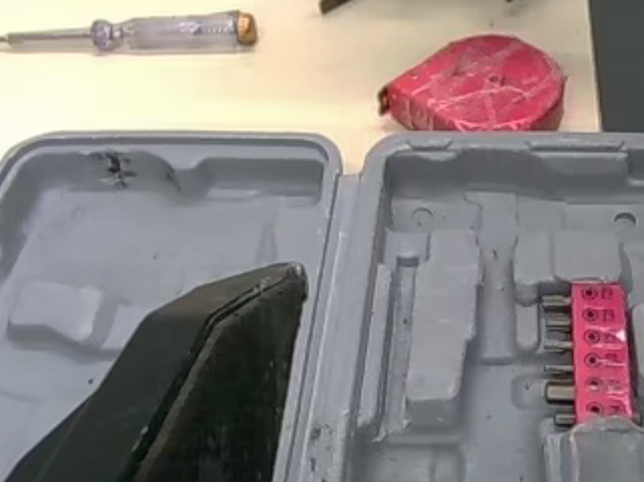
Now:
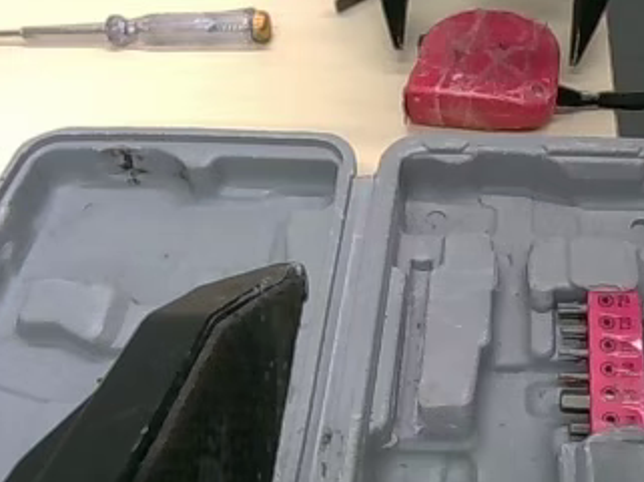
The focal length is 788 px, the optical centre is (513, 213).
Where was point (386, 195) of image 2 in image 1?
[371, 193]
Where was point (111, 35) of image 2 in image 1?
[96, 39]
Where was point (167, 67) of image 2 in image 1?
[153, 70]
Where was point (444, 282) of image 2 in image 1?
[429, 277]
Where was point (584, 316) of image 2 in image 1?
[568, 309]
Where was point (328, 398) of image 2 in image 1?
[316, 394]
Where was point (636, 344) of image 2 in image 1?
[620, 335]
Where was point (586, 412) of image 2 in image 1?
[571, 403]
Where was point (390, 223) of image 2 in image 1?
[375, 221]
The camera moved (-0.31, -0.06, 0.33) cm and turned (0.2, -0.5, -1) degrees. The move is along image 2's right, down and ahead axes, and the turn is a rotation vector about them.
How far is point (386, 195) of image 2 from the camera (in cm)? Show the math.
Same point in image 1: (371, 193)
Lens distortion: small
With the camera's turn undone = (371, 193) rotated by (-0.2, 0.5, 1) degrees = (378, 193)
Shift in x = 378 - 386 = -8 px, too small to triangulate
Depth ~ 25.5 cm
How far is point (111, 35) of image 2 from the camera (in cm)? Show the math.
Same point in image 1: (96, 39)
Lens distortion: too large to triangulate
Depth ~ 32.8 cm
